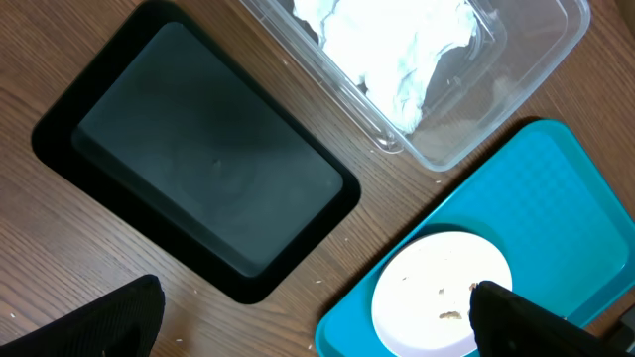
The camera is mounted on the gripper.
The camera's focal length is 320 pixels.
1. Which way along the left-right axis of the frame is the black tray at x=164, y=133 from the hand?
left
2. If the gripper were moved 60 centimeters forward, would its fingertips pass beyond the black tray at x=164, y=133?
yes
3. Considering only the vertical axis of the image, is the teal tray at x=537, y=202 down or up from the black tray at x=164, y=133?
down
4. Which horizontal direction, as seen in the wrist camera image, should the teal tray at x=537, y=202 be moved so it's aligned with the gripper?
left
